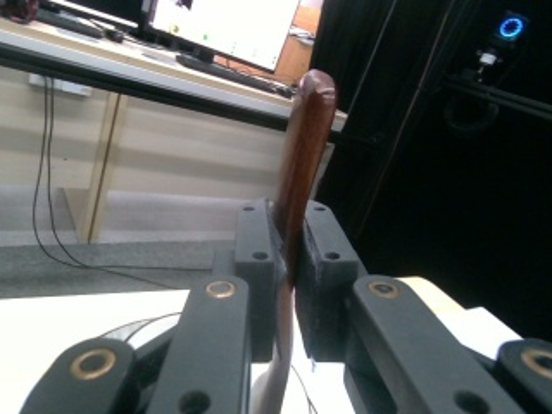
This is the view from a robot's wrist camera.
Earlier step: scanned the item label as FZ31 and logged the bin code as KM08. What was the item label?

FZ31

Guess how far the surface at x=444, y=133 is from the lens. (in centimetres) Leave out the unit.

146

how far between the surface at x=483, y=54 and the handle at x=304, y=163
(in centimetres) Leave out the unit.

150

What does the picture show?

A dark robotic gripper holds a brown, handle-like object upright over a white surface, with a desk and monitor in the background.

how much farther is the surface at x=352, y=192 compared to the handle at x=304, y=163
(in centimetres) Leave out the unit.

145

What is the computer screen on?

A desk.

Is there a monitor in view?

Yes, in the background.

